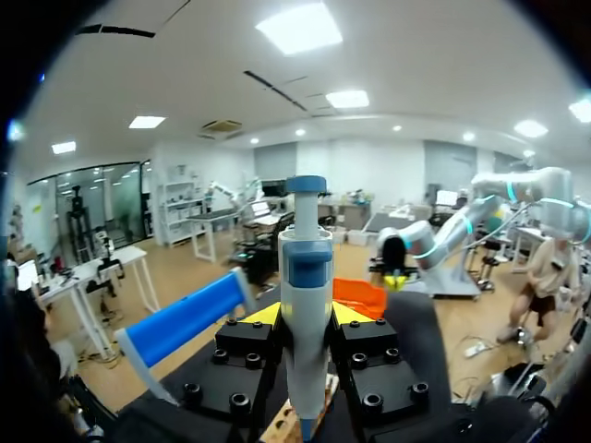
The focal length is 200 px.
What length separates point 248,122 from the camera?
11.666 feet

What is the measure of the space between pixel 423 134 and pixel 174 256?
6199 mm

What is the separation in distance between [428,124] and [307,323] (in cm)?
446.8

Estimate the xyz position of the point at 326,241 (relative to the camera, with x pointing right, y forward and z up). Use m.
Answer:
(0.009, 0.083, -0.004)

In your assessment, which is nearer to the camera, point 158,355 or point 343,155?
point 158,355

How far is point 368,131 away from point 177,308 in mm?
5053

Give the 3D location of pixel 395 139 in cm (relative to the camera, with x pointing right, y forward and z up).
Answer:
(239.2, 439.2, 242.7)

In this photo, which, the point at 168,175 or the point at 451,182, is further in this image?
the point at 451,182

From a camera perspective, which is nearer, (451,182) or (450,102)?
(450,102)

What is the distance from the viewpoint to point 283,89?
2.28 m

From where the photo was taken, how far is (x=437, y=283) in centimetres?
193.8

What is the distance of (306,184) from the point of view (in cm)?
8.2

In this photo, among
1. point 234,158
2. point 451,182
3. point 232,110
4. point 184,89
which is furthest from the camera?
point 234,158

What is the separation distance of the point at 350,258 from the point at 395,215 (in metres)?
1.04

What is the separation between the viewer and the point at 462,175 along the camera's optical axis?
3.90 meters

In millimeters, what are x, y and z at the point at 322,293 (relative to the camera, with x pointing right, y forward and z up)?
(7, 80, -26)

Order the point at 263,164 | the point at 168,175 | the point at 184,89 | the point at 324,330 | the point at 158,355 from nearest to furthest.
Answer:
the point at 324,330
the point at 158,355
the point at 184,89
the point at 168,175
the point at 263,164

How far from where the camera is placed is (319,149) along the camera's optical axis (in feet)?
17.28

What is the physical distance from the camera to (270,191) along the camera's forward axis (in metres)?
6.25

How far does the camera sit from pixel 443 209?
4171mm

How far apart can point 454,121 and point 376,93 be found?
181.9 cm

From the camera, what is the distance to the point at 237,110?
2825 mm

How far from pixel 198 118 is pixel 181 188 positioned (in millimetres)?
1887
